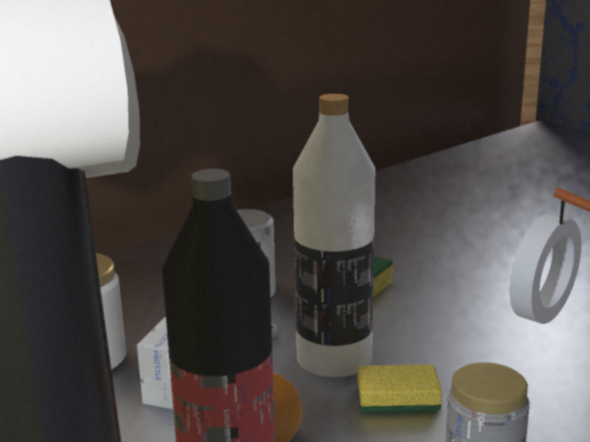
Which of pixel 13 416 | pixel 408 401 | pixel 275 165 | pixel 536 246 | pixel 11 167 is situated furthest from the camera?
pixel 275 165

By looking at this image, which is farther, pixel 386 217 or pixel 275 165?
pixel 275 165

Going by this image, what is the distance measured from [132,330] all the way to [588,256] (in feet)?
2.171

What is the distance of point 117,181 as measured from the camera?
1375mm

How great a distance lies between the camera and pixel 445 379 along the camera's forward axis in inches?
38.67

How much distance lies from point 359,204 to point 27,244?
538mm

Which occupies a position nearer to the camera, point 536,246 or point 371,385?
point 536,246

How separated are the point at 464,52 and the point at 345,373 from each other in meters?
1.033

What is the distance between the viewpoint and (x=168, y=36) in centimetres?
136.2

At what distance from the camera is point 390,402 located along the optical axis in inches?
36.31

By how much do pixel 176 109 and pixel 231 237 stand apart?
29.87 inches

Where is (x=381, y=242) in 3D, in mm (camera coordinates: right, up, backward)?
(131, -33, -1343)

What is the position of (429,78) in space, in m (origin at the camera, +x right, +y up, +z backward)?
(0.272, 0.288, -1.783)

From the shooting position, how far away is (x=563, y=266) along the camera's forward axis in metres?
0.936

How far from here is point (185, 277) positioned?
0.685 meters

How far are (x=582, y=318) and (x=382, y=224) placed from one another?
393 millimetres

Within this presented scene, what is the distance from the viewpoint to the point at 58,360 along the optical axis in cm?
44.4

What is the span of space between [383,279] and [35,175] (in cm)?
81.0

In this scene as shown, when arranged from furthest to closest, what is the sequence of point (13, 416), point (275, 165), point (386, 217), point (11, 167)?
point (275, 165)
point (386, 217)
point (13, 416)
point (11, 167)

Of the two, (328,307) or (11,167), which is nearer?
(11,167)

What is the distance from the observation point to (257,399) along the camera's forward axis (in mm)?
732

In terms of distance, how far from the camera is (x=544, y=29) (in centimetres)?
189.7

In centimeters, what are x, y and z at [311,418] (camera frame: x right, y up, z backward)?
(1.7, -20.6, -91.8)
